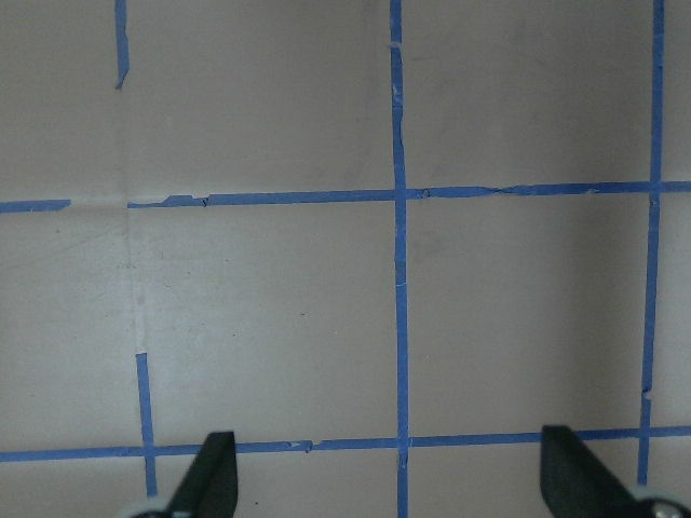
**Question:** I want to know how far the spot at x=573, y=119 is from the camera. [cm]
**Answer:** The camera is 46.0 cm from the spot at x=573, y=119.

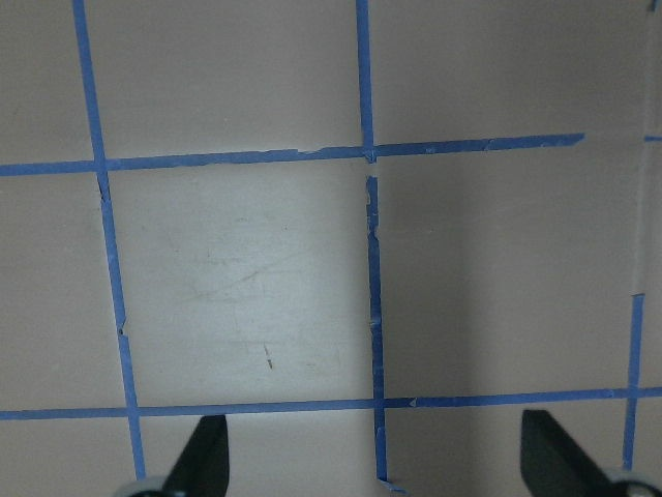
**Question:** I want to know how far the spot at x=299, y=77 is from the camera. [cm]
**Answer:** The camera is 41.1 cm from the spot at x=299, y=77.

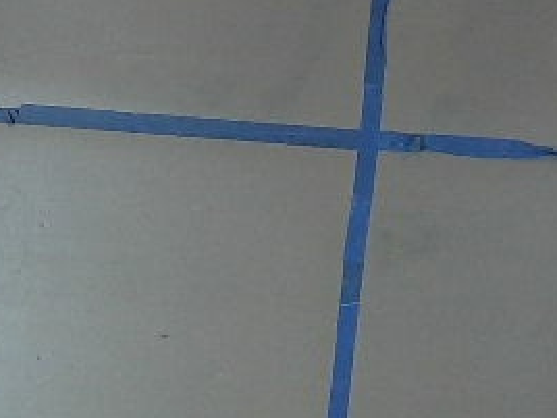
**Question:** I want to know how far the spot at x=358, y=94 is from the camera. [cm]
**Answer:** The camera is 48.8 cm from the spot at x=358, y=94.

